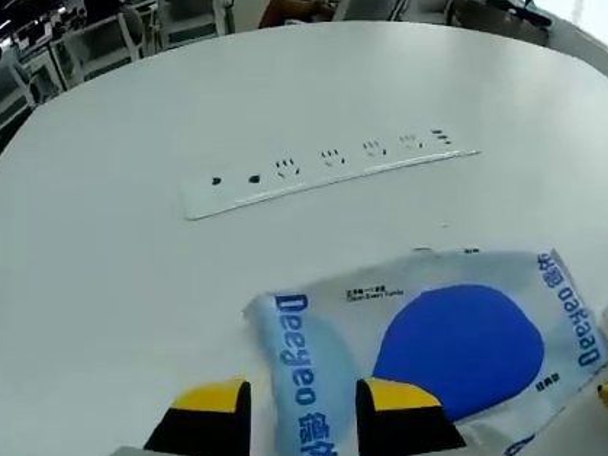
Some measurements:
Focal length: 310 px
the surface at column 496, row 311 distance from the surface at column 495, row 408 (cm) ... 5.8
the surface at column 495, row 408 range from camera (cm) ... 11.7
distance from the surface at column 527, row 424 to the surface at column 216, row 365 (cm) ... 18.2
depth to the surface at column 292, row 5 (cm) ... 170.8
